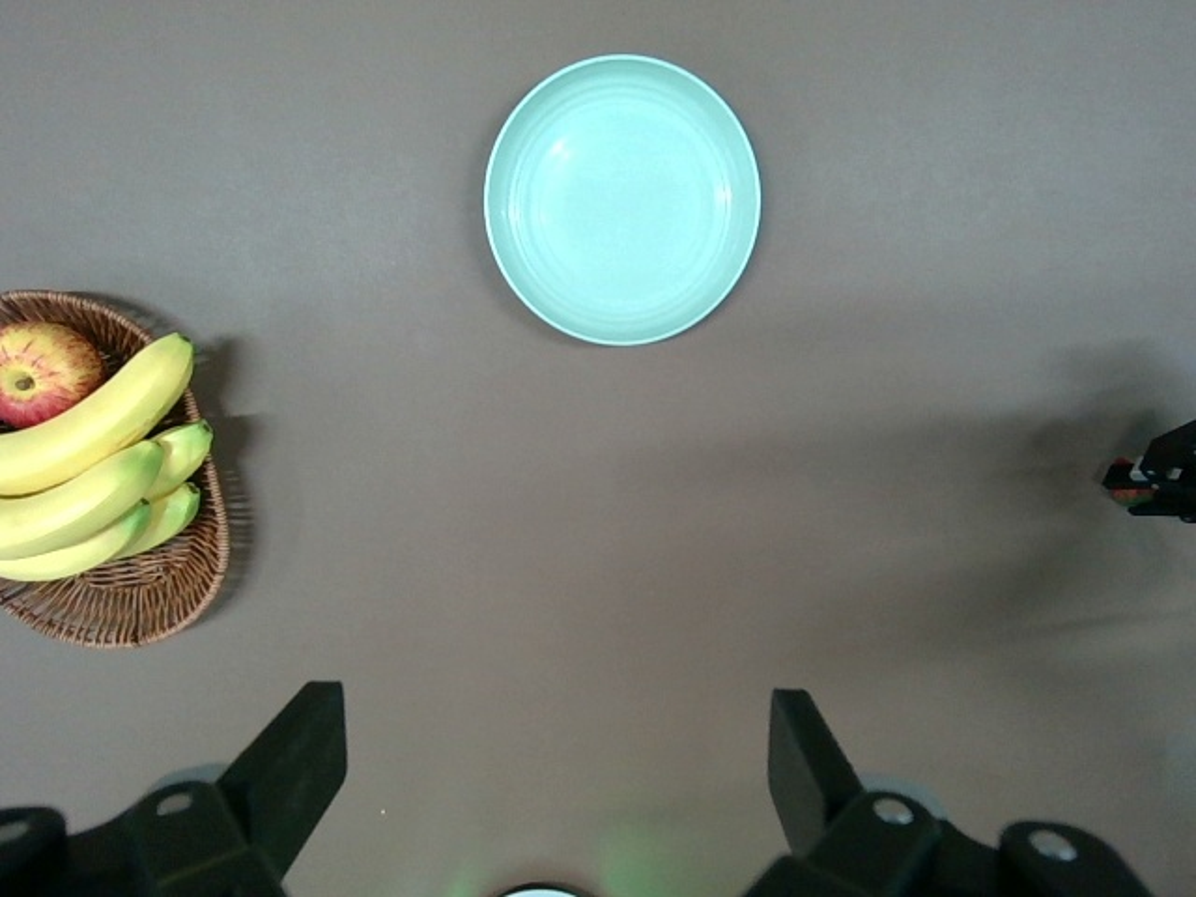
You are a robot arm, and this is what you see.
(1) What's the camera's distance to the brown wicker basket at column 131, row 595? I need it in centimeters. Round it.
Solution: From the lens, the brown wicker basket at column 131, row 595 is about 59 cm away.
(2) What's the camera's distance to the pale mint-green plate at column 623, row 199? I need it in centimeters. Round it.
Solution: From the lens, the pale mint-green plate at column 623, row 199 is about 54 cm away.
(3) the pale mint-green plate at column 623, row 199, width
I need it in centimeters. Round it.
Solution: For the pale mint-green plate at column 623, row 199, the width is 20 cm.
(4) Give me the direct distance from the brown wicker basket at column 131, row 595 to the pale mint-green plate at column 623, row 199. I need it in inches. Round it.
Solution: The straight-line distance between the brown wicker basket at column 131, row 595 and the pale mint-green plate at column 623, row 199 is 20 in.
